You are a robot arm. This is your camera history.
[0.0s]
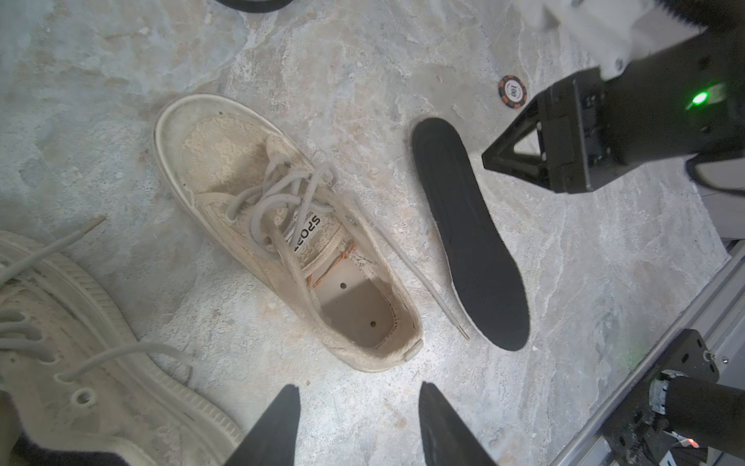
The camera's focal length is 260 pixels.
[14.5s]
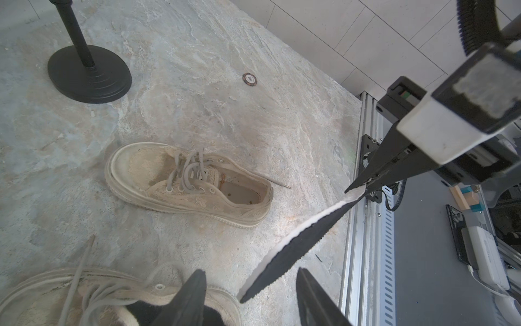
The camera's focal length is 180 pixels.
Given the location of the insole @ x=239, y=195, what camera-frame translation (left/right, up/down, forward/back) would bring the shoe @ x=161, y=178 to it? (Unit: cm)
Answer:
right by 11.0, down by 2.8, forward by 4.2
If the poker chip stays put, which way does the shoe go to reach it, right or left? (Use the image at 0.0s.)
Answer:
right
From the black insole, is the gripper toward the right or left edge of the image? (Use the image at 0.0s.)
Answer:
left
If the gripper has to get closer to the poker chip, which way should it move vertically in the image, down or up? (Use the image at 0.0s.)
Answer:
up
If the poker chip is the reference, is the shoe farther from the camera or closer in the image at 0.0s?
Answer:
closer
